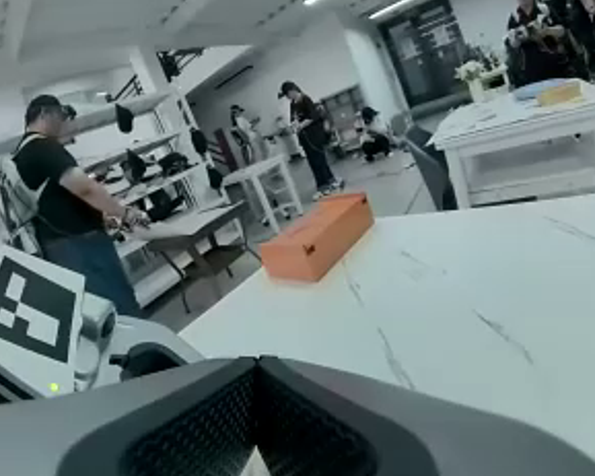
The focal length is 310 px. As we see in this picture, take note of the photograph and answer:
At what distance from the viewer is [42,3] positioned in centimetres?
166.0

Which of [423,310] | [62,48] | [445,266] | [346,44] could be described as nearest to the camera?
[423,310]

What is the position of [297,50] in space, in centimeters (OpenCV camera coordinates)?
(5.3, -317.2, 474.5)

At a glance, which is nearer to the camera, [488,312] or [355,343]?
[488,312]

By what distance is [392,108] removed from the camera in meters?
5.297

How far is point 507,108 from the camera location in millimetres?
1110

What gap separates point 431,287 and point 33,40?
12.296ft

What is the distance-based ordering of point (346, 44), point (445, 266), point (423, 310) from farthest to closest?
point (346, 44) → point (445, 266) → point (423, 310)

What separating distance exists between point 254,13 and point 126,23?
203.2 cm

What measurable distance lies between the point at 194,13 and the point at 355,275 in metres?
3.721

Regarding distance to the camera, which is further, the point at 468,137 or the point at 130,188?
the point at 130,188

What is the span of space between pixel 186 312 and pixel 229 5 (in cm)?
384.2

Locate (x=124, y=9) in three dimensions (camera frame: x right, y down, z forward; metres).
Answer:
(-1.768, -2.368, 2.433)

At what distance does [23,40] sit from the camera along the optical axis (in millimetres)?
1938

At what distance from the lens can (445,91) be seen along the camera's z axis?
4994 millimetres

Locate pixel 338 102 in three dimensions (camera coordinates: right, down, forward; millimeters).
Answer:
(743, -2325, 5063)

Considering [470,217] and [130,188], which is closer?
[470,217]

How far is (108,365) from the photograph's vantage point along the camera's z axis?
0.183 metres

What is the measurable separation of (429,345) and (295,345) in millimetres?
184

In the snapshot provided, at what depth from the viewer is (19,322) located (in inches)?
4.85

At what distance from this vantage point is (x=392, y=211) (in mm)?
2821

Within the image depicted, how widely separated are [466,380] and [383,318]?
152 millimetres

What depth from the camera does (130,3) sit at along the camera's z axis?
2383 mm
